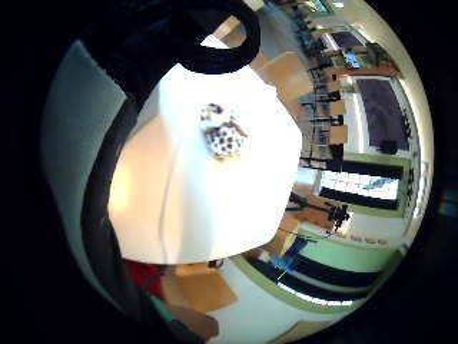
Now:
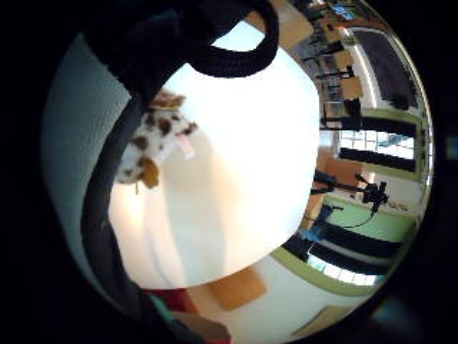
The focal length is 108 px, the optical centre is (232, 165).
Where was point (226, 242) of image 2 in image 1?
[230, 219]
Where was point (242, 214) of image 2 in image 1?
[243, 201]
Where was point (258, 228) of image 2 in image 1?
[248, 217]
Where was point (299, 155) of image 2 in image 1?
[279, 178]
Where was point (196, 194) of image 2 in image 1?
[229, 179]
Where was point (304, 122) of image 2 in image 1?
[286, 158]
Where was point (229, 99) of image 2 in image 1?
[252, 140]
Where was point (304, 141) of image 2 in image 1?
[284, 170]
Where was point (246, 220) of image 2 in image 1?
[244, 206]
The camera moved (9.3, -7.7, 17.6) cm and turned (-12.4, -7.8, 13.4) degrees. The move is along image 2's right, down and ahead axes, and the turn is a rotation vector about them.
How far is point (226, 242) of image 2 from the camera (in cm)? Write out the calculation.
Same point in image 1: (230, 219)
Lens distortion: too large to triangulate
Depth by eye ≈ 21.7 cm
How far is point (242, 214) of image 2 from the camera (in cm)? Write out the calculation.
Same point in image 1: (243, 201)
Lens distortion: small
With the camera's turn undone = (243, 201) rotated by (12.4, 7.8, -13.4) degrees = (263, 172)
Parallax in y = 172 − 214 = -42 px
Pixels from centre = 172 − 165 = 7 px
Depth = (focal length × move down − pixels from centre × move ahead) / parallax = (108 × (-7.7) − 7 × 17.6) / (-42) = (-831.6 − 123.2) / (-42) = -954.8 / (-42) = 22.7 cm
